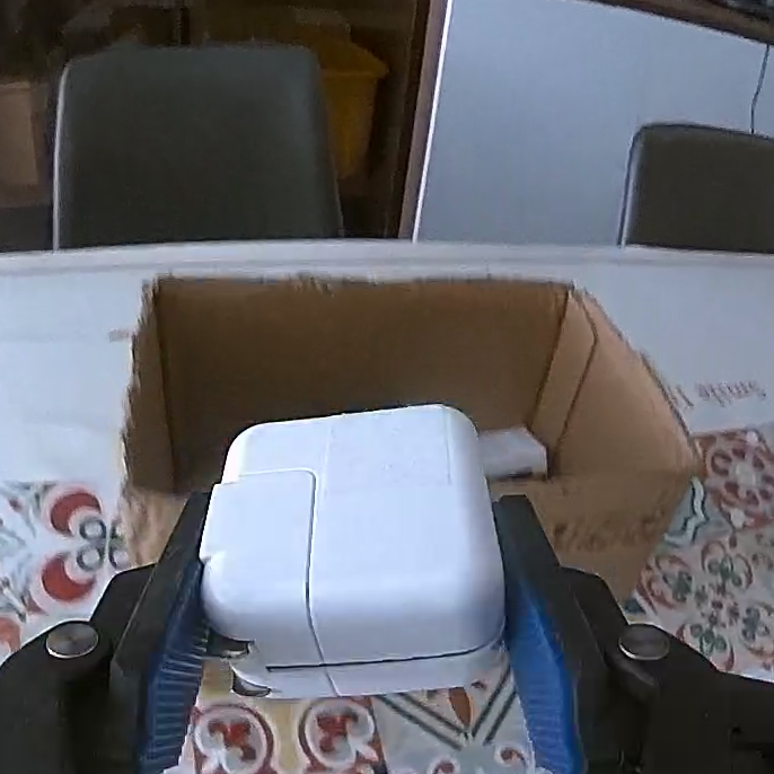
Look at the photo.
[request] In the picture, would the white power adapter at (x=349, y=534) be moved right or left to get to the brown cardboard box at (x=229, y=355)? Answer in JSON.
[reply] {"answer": "left"}
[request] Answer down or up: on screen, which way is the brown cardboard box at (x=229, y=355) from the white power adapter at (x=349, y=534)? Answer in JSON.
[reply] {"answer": "up"}
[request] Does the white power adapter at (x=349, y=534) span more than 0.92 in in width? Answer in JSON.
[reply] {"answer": true}
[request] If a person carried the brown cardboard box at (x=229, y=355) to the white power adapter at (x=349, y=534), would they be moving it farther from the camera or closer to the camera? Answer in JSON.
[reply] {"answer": "closer"}
